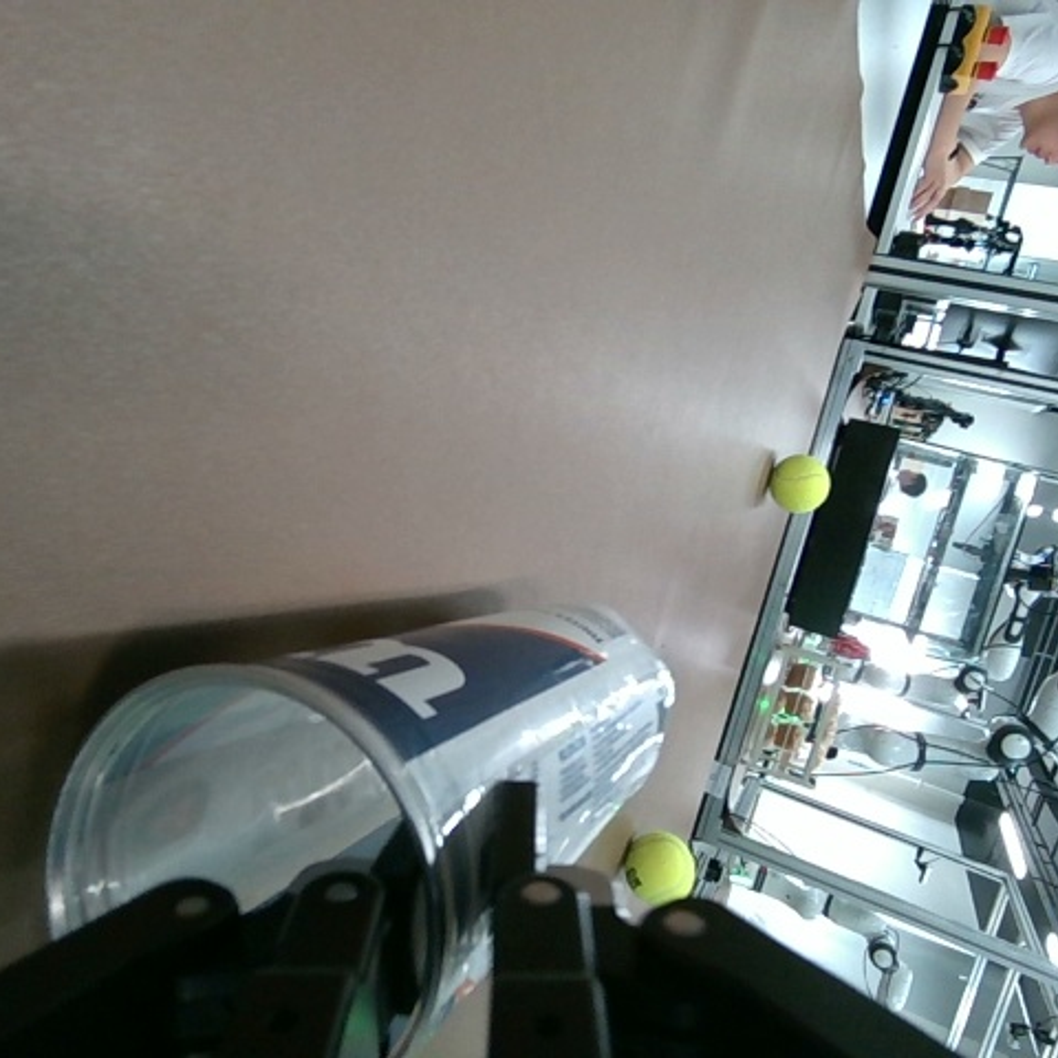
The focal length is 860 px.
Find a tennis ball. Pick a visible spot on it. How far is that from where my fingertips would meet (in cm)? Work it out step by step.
Where the fingertips would meet: pixel (473, 861), depth ≈ 16.4 cm
Tennis ball: pixel (801, 479), depth ≈ 99.8 cm
Ahead = object depth − fingertip depth = 99.8 − 16.4 = 83.4 cm
Right of the fingertips ≈ 33.1 cm
Down from the fingertips ≈ -13.1 cm
Distance = √(ahead² + right² + down²) = √(83.4² + 33.1² + (-13.1)²) = 90.7 cm
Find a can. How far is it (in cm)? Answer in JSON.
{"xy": [239, 776], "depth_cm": 17.8}
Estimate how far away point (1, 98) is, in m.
0.11
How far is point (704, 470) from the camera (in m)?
0.62
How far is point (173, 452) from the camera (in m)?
0.15
